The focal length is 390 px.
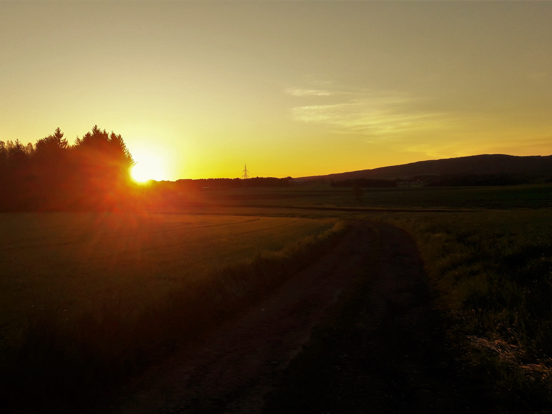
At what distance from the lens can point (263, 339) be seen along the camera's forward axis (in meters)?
8.16

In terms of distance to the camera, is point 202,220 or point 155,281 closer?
point 155,281

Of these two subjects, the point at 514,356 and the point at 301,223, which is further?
the point at 301,223

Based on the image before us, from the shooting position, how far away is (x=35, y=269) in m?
17.7

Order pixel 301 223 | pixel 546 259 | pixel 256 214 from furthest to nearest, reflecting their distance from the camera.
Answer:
pixel 256 214, pixel 301 223, pixel 546 259

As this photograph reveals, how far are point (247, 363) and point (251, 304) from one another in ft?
14.0

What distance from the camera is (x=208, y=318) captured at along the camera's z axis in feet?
30.6

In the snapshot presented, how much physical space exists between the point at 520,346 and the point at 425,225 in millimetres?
28970

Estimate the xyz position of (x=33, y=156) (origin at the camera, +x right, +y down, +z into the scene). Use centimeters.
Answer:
(-4810, -999, 7472)

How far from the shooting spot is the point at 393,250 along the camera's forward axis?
2381 cm

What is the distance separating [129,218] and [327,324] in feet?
170

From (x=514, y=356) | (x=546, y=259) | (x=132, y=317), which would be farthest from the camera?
(x=546, y=259)

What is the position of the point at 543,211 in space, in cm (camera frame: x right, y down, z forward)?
(2907, 45, 4497)

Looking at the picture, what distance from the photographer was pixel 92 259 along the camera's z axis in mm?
21259

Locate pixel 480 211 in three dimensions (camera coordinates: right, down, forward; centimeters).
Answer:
(3017, 66, 6030)

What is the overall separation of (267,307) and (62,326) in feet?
17.6

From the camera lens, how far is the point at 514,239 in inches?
707

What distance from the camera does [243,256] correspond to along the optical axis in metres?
21.4

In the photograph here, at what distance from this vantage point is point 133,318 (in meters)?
7.84

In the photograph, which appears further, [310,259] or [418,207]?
[418,207]

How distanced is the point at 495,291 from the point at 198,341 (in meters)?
7.17

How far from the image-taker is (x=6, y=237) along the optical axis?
29.4 meters

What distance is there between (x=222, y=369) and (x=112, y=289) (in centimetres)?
881
